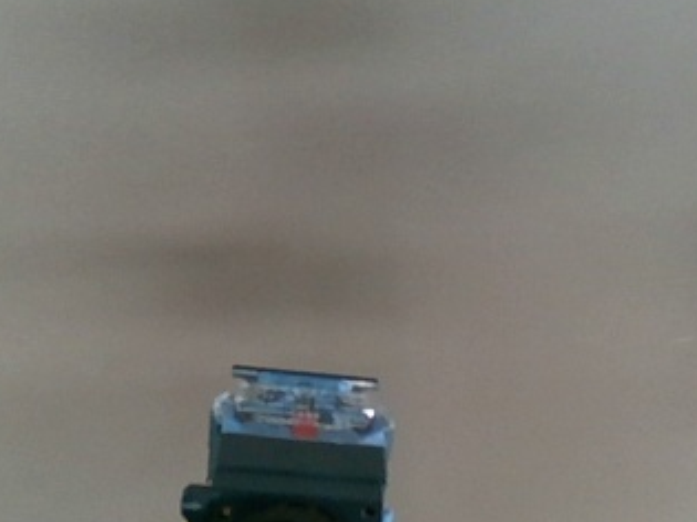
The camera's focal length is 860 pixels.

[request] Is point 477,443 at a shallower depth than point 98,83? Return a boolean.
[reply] False
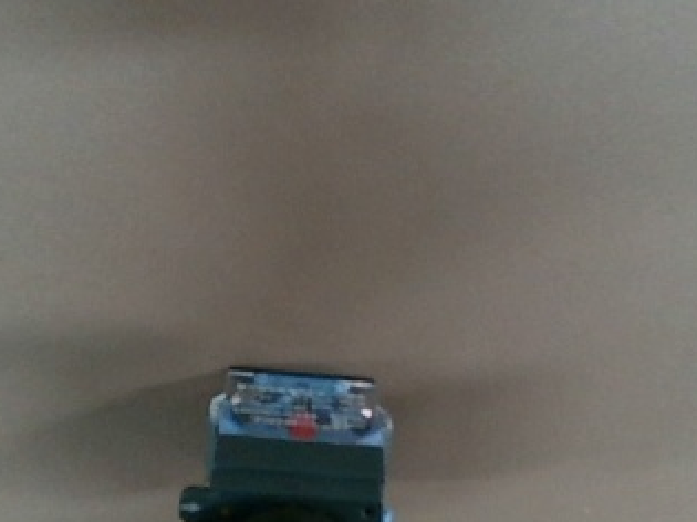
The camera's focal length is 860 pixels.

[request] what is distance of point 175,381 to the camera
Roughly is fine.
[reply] Around 183 mm.
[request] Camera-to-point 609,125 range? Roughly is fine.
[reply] Around 167 mm.
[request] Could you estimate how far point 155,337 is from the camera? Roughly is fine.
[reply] Around 178 mm.
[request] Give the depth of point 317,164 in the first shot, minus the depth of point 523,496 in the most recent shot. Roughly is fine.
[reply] 134 mm.
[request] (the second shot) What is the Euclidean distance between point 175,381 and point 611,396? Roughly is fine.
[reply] Around 97 mm.
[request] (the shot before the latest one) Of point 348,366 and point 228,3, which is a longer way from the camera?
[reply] Point 348,366.
